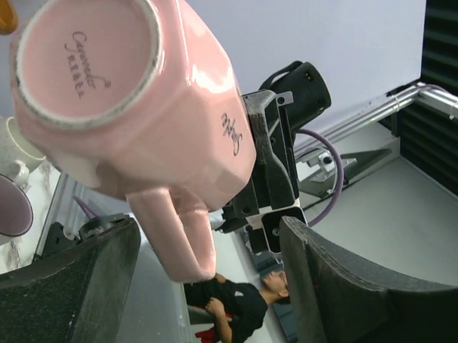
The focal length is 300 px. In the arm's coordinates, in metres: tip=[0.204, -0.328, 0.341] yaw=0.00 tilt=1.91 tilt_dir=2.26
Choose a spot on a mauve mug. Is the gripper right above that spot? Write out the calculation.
Mauve mug: at (4, 212)
Spot straight below the gripper: (202, 226)
Gap right in the image ≈ -0.097 m
Gap up in the image ≈ 0.240 m
Image right, in the arm's axes = (cos(yaw), sin(yaw)) = (cos(0.00), sin(0.00)) = (1.000, 0.000)
Image up, in the arm's axes = (-sin(yaw), cos(yaw)) = (0.000, 1.000)
Move = gap right · image right + gap up · image up = -0.097 · (1.000, 0.000) + 0.240 · (0.000, 1.000) = (-0.097, 0.240) m
Target = tip + move = (0.204, -0.328) + (-0.097, 0.240) = (0.107, -0.088) m
Length of the move = √((-0.097)² + 0.240²) = 0.259 m
Lined up (within 0.02 m)? 0.259 ≥ 0.02, so no
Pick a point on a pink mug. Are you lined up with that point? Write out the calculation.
Pink mug: at (126, 95)
Spot straight below the gripper: (202, 226)
Gap right in the image ≈ -0.055 m
Gap up in the image ≈ -0.063 m (measured parallel to the ground, though from here the point appears above the landing spot)
Image right, in the arm's axes = (cos(yaw), sin(yaw)) = (cos(0.00), sin(0.00)) = (1.000, 0.000)
Image up, in the arm's axes = (-sin(yaw), cos(yaw)) = (0.000, 1.000)
Move = gap right · image right + gap up · image up = -0.055 · (1.000, 0.000) + (-0.063) · (0.000, 1.000) = (-0.055, -0.063) m
Target = tip + move = (0.204, -0.328) + (-0.055, -0.063) = (0.149, -0.391) m
Length of the move = √((-0.055)² + (-0.063)²) = 0.084 m
Lined up (within 0.02 m)? 0.084 ≥ 0.02, so no
